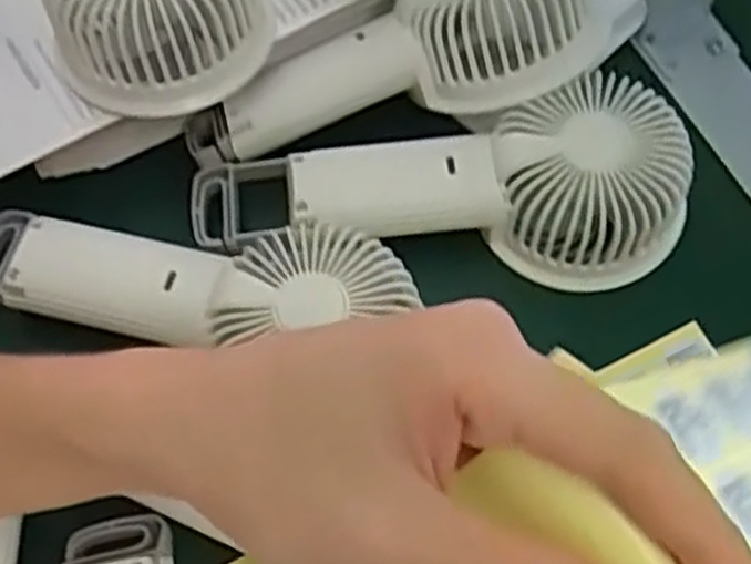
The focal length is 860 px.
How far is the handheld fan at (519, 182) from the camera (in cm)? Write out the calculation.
Edges: (198, 245), (684, 125)
Real size ≈ 20.5 cm
Size in the image = √((684 − 198)² + (245 − 125)²) = 501 px
Depth = focal length × real size / size in the image = 860 × 20.5 / 501 = 35.2 cm
